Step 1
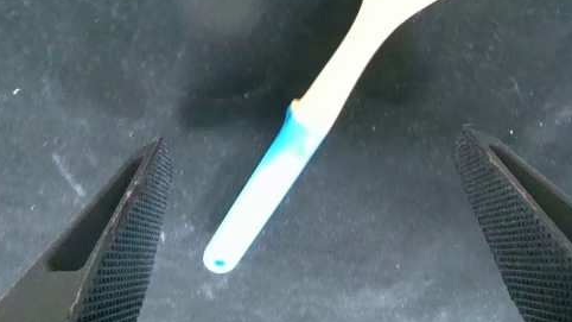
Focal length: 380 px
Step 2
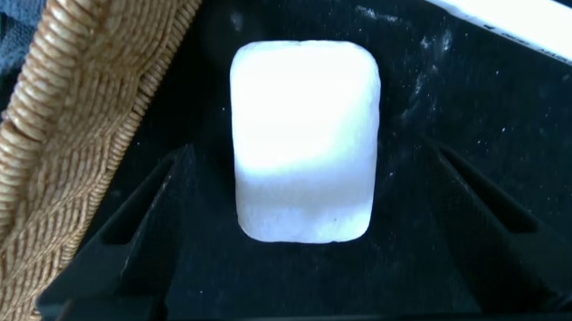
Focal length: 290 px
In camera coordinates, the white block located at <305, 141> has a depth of 4.6 inches.
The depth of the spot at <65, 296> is 2.4 inches.
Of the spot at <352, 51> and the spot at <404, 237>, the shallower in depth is the spot at <352, 51>.
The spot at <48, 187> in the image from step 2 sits 3.8 inches from the camera.
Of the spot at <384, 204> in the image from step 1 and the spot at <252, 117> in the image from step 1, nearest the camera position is the spot at <252, 117> in the image from step 1.
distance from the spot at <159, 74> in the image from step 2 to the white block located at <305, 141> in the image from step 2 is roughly 2.7 inches
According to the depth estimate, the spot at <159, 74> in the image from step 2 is 4.9 inches from the camera.
